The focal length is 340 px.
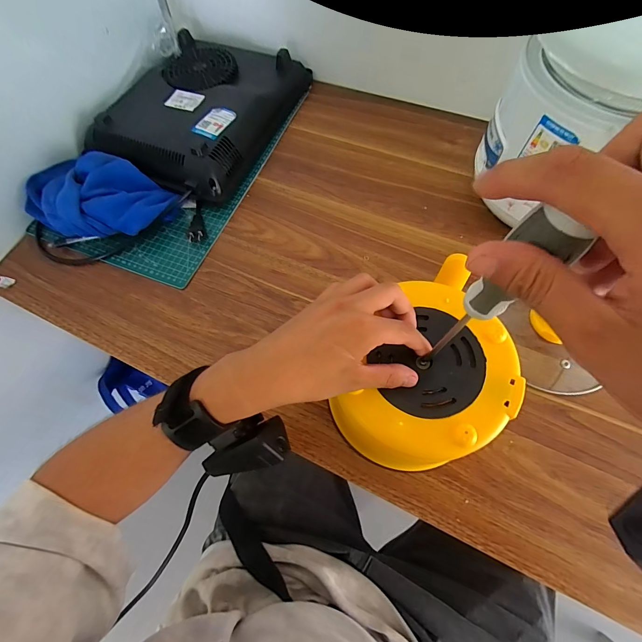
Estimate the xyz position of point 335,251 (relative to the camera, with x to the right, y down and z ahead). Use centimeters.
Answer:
(2.1, -9.9, 48.0)

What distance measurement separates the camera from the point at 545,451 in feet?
1.169

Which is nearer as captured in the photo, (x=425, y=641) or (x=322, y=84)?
(x=425, y=641)

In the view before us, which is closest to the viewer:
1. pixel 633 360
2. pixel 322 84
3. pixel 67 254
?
pixel 633 360

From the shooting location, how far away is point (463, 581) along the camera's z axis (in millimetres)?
443

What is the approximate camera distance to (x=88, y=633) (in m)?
0.252

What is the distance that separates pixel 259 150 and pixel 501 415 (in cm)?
52.3

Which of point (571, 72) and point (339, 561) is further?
point (339, 561)

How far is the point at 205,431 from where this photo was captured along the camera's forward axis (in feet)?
0.759

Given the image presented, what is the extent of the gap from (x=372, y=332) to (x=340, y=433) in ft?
0.591

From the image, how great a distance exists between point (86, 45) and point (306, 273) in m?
0.512

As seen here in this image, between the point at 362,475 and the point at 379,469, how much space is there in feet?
0.062

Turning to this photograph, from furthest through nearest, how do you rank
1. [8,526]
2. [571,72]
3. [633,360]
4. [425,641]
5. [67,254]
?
[67,254] → [425,641] → [571,72] → [8,526] → [633,360]

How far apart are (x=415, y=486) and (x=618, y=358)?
28.6 centimetres

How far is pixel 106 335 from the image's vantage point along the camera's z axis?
447 millimetres

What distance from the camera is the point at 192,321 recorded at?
17.61 inches

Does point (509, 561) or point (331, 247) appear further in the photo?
point (331, 247)

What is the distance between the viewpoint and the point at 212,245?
49.6 cm

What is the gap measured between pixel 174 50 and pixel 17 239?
1.439 ft

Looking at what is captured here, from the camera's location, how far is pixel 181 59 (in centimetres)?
61.1

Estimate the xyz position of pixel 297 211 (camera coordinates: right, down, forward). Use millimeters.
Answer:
(-35, -168, 512)

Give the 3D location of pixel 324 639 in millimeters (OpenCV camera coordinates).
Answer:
(4, 293, 308)

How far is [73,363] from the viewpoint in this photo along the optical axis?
2.783 ft
